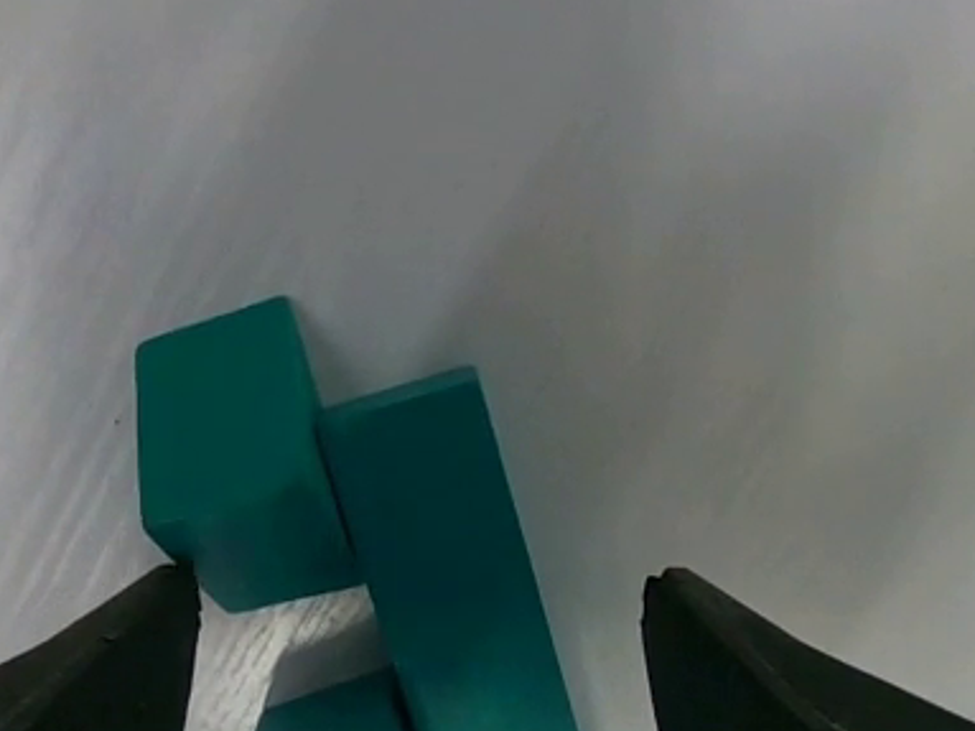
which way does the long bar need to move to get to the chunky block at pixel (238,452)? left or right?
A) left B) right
A
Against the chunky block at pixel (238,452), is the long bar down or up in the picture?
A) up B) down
B
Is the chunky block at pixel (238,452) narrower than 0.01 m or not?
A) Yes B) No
B
